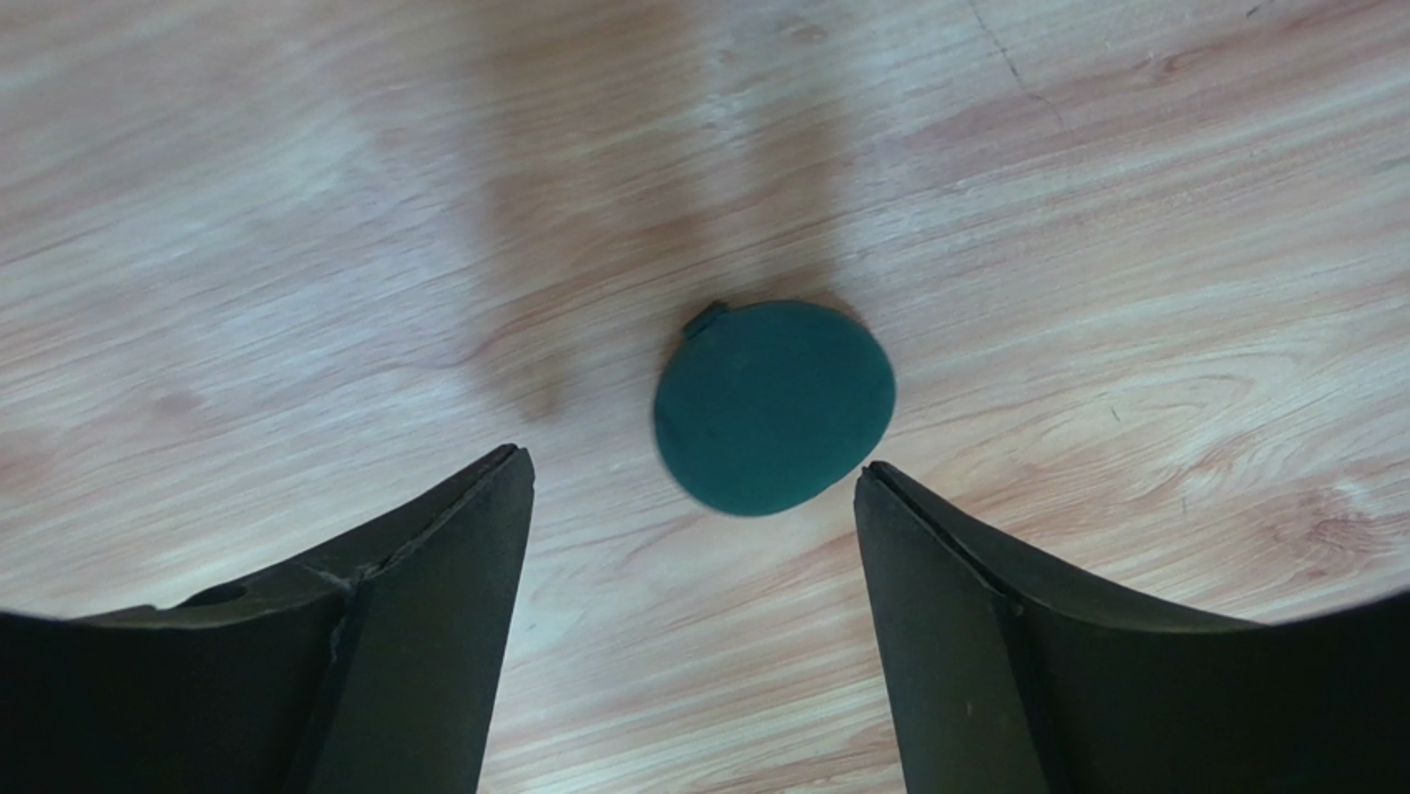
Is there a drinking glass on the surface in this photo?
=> No, there is no drinking glass on the surface.
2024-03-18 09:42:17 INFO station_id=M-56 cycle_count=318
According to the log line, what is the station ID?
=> The station ID is M-56.
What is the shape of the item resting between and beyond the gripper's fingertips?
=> Rounded, roughly oval
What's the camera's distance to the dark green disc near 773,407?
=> Approx. 15.2 cm
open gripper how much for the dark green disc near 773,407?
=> Approx. 5.2 cm
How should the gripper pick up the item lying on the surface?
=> It should centre its fingers on either side of the item and close them gently around its edges.
